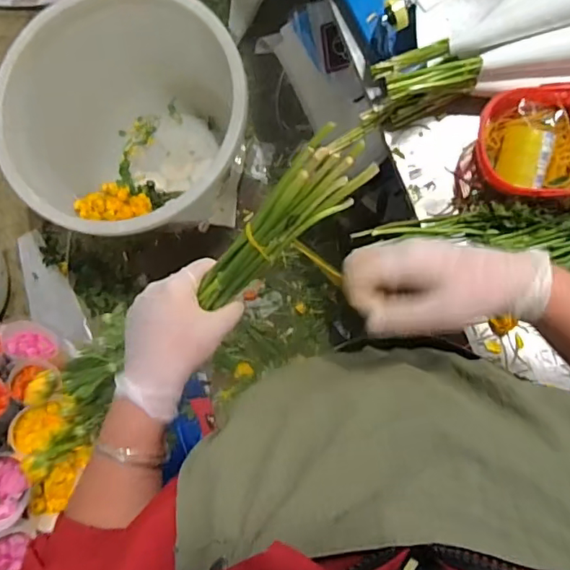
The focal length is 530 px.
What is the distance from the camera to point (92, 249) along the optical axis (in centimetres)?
158.6

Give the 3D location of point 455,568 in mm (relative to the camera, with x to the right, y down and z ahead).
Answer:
(68, 113, 214)

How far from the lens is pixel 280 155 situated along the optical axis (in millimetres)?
1583

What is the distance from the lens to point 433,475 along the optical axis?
0.856 ft

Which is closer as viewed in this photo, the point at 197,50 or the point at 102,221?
the point at 102,221

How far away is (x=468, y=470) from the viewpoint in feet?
0.855

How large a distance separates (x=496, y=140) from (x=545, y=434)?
0.516m

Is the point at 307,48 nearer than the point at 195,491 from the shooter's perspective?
No

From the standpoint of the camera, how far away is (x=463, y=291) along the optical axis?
363mm

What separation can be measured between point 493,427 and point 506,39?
0.553 meters

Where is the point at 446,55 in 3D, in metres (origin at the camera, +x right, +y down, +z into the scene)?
(0.214, -0.305, 0.683)

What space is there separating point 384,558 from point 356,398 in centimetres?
13.3

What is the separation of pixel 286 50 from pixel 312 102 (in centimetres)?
14.5

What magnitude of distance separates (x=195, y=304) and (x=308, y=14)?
989mm

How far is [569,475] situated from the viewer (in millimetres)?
255

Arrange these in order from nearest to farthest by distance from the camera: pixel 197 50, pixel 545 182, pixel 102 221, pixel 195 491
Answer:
pixel 195 491, pixel 545 182, pixel 102 221, pixel 197 50

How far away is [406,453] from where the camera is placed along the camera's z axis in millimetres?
281

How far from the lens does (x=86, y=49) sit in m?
1.376

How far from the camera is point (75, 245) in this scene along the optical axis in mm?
1603

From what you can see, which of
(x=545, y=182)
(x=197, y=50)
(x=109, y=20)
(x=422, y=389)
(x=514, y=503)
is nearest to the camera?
(x=514, y=503)

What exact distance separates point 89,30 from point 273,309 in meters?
0.887

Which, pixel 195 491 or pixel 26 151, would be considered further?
pixel 26 151

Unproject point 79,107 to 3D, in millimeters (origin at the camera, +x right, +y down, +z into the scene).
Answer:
(-579, -502, 1477)
